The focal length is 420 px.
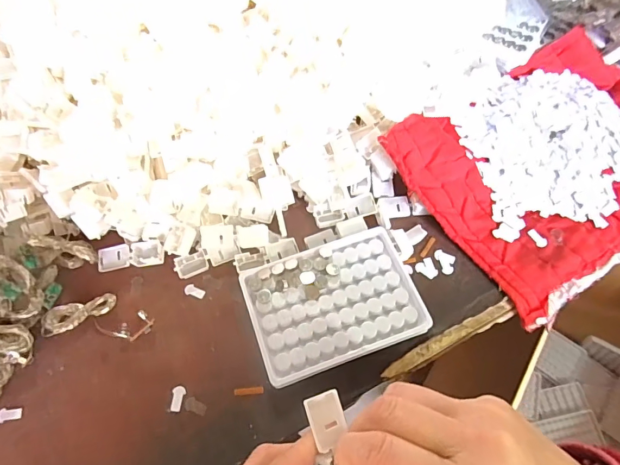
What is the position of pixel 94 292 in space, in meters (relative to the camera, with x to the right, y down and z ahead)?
(-0.181, 0.050, 0.357)

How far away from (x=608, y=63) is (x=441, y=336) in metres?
0.368

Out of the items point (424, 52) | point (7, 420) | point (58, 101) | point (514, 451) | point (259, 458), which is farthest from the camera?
point (424, 52)

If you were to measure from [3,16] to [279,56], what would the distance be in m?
0.223

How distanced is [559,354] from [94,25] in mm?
978

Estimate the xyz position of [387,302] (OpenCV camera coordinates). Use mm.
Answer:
(62, 55, 336)

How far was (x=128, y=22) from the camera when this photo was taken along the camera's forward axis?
376 mm

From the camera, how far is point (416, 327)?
32.9cm

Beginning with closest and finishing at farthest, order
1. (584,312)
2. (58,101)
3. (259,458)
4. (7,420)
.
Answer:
1. (259,458)
2. (7,420)
3. (58,101)
4. (584,312)

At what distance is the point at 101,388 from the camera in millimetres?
319

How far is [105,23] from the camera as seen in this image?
37.1 cm

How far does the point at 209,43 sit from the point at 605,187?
38.4cm

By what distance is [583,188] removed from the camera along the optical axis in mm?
387

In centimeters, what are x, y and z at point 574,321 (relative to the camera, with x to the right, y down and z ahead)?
(55.3, 18.6, 88.8)

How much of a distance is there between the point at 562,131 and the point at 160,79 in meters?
0.381

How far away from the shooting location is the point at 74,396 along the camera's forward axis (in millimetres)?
319

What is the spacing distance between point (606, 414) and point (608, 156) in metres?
0.679

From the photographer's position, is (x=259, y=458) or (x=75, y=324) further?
(x=75, y=324)

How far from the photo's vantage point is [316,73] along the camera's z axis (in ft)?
1.329

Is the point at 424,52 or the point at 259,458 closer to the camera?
the point at 259,458

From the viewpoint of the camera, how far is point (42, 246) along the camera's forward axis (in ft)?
1.130

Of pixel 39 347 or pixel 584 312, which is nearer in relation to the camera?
pixel 39 347

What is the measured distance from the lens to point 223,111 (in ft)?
1.238
